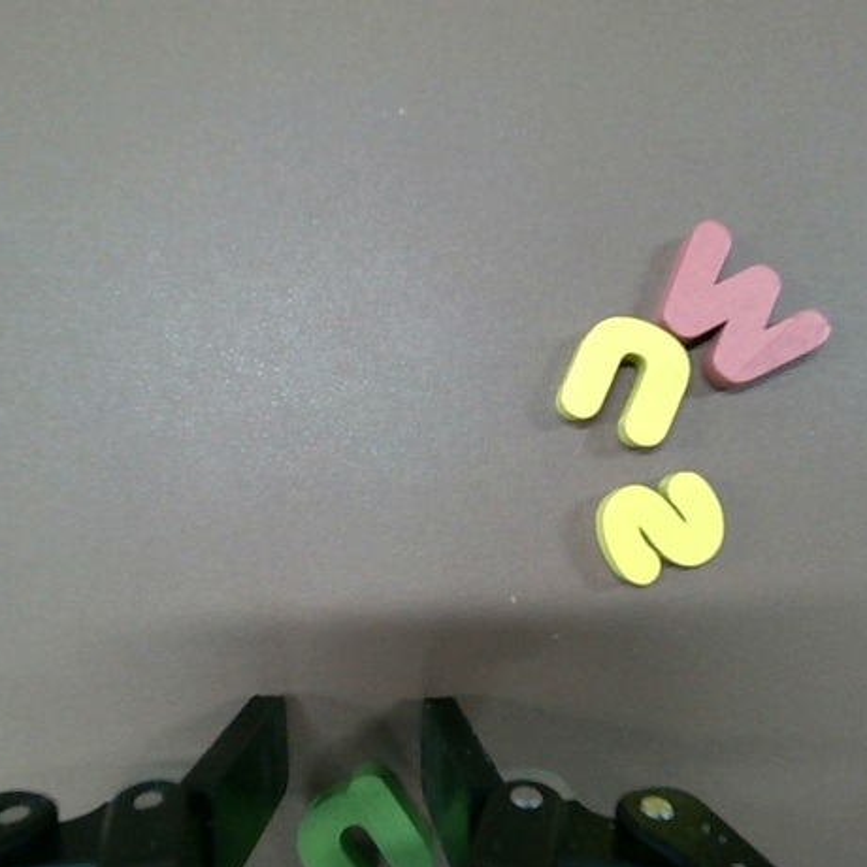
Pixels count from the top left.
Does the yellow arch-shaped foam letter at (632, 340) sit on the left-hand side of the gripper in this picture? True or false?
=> false
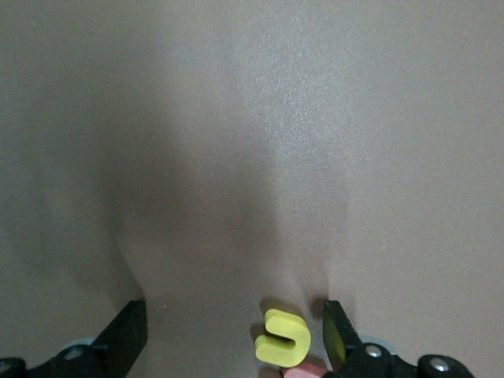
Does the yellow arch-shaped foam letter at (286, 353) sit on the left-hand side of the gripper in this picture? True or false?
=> false
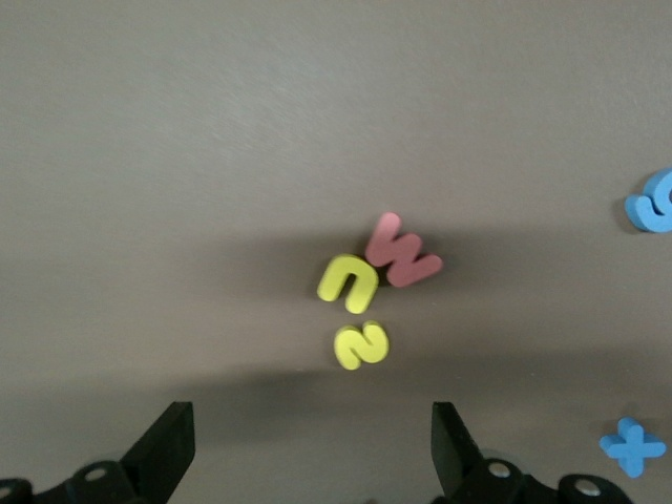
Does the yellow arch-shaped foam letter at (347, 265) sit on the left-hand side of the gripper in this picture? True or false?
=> false
